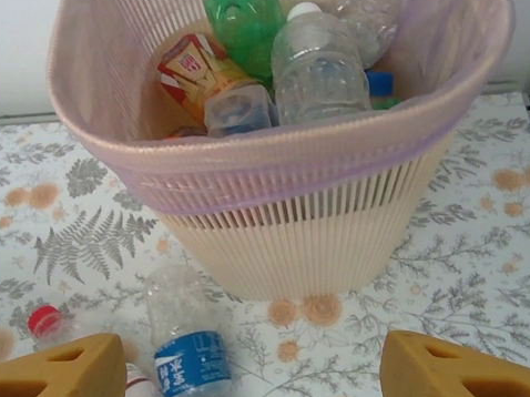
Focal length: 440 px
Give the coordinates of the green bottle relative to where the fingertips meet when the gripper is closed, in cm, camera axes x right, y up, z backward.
-0.4, 17.9, -23.5
